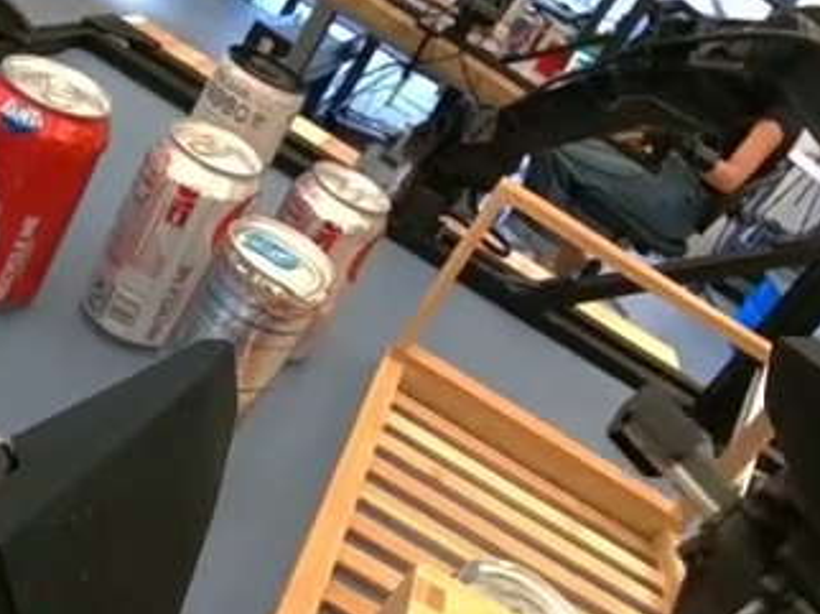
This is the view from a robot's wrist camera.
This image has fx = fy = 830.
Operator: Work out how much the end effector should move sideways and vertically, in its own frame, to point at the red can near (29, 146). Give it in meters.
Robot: 0.195 m to the left, 0.036 m down.
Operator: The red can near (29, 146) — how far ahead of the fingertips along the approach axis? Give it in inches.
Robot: Around 10.7 in.
